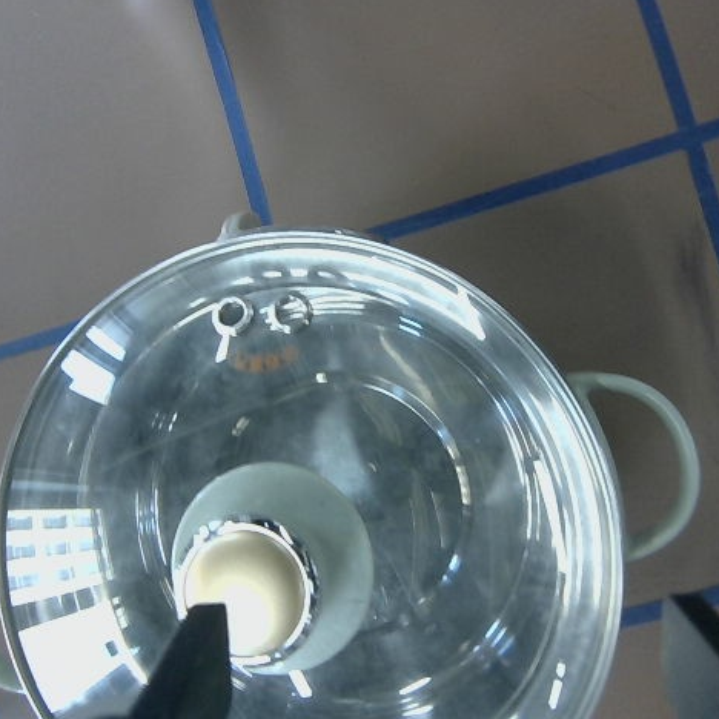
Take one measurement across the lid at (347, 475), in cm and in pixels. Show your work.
Real span ~ 24.1 cm
Endpoints: (3, 475), (610, 475)
Apparent span = 610 - 3 = 607 px
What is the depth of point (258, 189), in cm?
41.7
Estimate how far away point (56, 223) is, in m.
0.434
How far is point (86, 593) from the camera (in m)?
0.305
